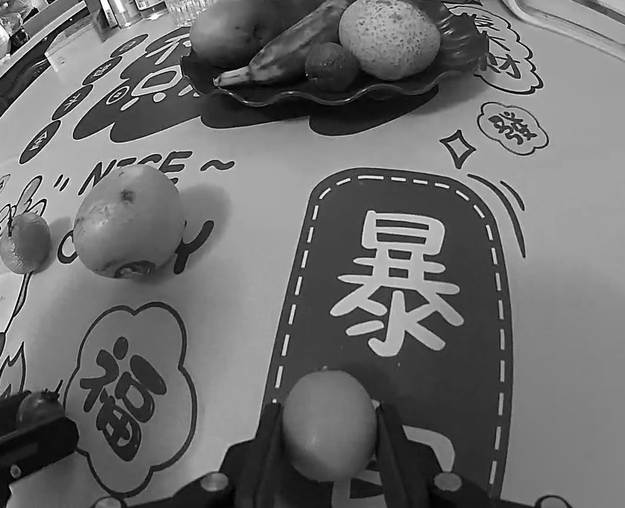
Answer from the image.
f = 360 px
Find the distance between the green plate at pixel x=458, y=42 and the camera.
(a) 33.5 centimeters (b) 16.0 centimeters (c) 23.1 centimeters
c
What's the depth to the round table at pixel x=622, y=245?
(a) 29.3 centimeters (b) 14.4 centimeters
b
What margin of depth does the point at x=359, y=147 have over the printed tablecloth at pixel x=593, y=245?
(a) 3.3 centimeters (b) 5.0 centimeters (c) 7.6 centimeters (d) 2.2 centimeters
b
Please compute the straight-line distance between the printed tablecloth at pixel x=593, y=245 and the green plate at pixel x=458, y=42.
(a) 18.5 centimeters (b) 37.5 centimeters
a
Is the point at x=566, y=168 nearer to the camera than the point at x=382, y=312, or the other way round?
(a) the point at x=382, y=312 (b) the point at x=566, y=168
a
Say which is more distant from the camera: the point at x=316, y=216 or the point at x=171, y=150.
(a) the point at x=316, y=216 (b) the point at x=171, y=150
b
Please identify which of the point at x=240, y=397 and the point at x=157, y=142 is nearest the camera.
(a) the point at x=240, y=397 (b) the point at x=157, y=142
a
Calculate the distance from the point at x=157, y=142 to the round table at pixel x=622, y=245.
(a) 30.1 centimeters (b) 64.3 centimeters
a
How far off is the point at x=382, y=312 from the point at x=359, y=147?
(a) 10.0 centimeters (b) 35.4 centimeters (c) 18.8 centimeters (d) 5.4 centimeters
a
